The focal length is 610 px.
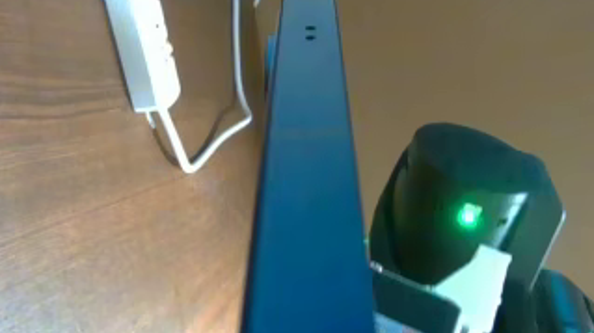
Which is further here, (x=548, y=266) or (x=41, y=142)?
(x=548, y=266)

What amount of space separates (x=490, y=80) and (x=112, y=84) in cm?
57.3

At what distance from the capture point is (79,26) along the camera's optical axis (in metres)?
0.461

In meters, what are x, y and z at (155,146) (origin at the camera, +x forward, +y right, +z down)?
(0.566, -0.131, -0.020)

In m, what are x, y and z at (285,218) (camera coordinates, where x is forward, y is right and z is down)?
(0.087, -0.002, 0.007)

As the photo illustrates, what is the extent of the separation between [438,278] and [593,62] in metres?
0.703

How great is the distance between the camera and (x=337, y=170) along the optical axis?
9.5cm

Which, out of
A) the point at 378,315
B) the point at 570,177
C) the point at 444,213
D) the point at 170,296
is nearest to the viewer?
the point at 378,315

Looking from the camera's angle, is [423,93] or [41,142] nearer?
[41,142]

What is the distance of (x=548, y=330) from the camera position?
0.291m

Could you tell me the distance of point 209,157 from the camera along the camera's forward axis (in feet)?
2.227

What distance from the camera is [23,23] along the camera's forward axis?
0.396 m

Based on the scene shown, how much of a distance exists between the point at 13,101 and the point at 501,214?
0.990ft

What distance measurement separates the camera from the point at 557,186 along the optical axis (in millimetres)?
872

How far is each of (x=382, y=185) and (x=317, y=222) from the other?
851 mm

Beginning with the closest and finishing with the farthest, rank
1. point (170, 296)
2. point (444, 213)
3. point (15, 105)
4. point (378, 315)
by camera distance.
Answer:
point (378, 315) → point (444, 213) → point (15, 105) → point (170, 296)

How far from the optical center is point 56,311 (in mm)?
409

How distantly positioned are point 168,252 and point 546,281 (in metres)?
0.358

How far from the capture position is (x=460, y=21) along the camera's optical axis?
0.865 metres

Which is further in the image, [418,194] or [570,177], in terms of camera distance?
[570,177]

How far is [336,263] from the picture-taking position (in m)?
0.081

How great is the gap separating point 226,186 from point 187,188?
0.114 m

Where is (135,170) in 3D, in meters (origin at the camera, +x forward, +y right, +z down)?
(0.527, -0.139, 0.003)
